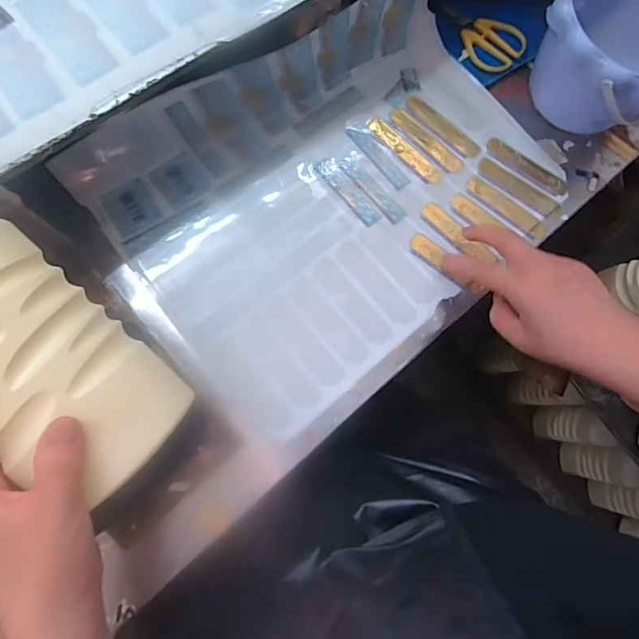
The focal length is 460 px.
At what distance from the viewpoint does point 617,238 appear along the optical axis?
0.741 m

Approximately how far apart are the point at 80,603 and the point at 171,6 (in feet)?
1.306

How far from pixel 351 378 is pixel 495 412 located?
0.691 meters

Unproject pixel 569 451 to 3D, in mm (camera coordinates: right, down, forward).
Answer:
(484, 250, 912)

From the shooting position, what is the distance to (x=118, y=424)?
293 mm

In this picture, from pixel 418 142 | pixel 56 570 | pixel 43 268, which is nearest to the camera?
pixel 56 570

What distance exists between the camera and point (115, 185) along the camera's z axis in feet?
1.400

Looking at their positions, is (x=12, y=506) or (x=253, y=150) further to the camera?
(x=253, y=150)

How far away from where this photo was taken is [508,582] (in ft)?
0.781

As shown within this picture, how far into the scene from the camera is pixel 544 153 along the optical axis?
18.40 inches

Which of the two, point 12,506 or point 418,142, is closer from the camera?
point 12,506

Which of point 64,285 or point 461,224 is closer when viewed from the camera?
point 64,285

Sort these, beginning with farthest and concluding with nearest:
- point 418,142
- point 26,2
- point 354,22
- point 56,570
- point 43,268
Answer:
point 418,142 > point 354,22 > point 26,2 > point 43,268 > point 56,570

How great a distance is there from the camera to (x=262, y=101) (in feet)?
1.454

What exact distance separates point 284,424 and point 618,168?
43.2 centimetres

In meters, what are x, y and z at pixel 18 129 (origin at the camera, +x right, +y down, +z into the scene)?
(-0.209, -0.134, 0.312)

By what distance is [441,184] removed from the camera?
451 mm

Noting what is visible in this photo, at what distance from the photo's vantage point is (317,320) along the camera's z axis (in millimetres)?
424

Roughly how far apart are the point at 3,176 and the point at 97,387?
0.533ft

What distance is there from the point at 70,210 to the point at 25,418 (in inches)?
8.57

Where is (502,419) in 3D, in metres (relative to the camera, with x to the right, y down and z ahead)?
(0.390, 0.207, 0.997)

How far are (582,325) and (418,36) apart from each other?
34.2cm

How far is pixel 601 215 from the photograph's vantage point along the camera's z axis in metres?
1.050
